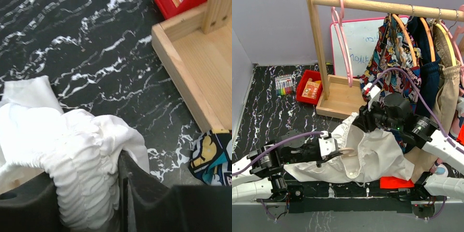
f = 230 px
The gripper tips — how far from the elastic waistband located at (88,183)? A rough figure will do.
roughly 39 millimetres

